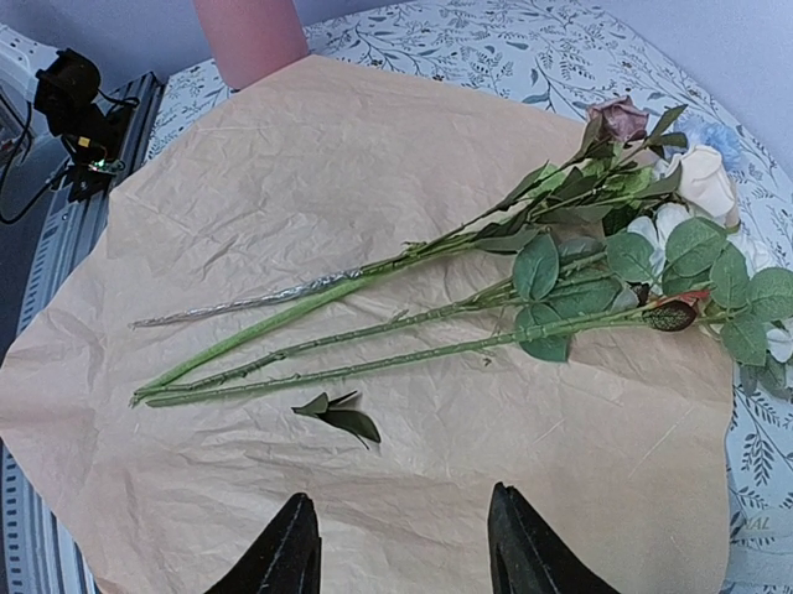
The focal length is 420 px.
If the dark green leaf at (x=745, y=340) must leave the photo by the nearest side, which way does it travel, left or right?
Answer:
right
Rotate the picture 90 degrees anticlockwise: which edge, top or bottom, is the blue bloom now closer to?
Answer:
top
Would pushing the dark green leaf toward the gripper mean moving it rightward in the camera's view?
Answer:
no
